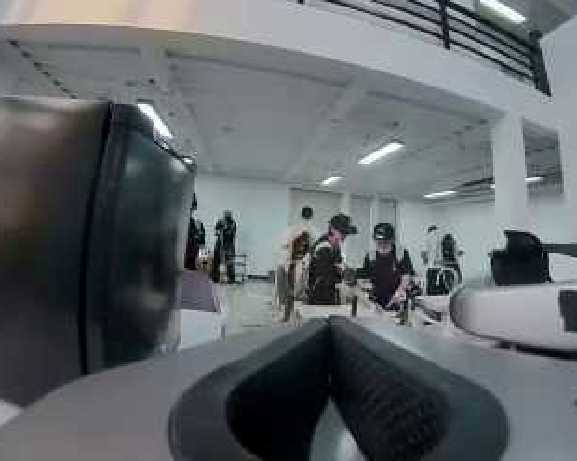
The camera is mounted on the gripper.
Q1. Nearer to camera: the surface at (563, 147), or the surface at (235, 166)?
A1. The surface at (563, 147)

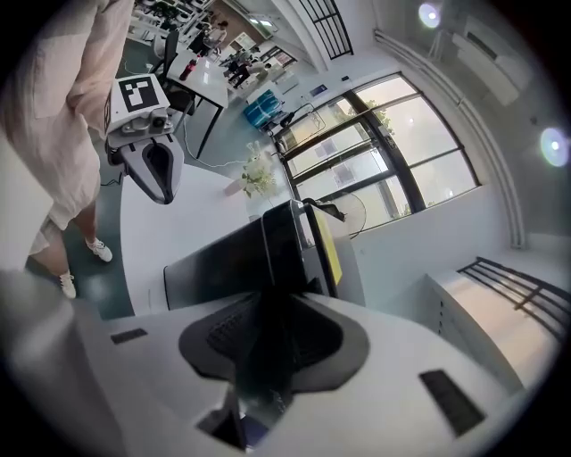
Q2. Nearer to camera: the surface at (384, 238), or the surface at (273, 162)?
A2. The surface at (384, 238)

